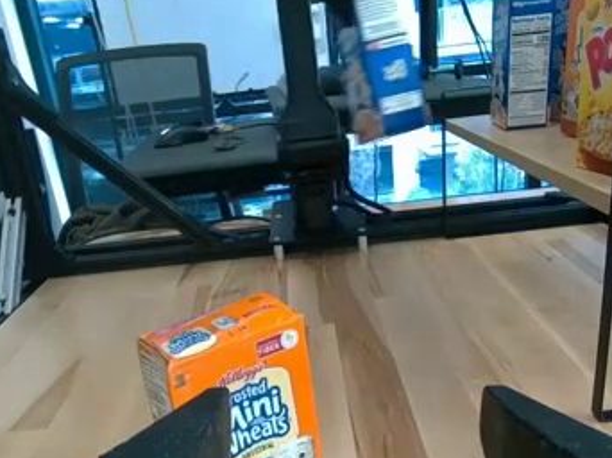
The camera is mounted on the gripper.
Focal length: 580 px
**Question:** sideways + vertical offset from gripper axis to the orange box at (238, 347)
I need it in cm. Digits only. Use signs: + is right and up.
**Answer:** -4.3, -5.6

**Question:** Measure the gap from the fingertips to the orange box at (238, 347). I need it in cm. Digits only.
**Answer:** 16.7

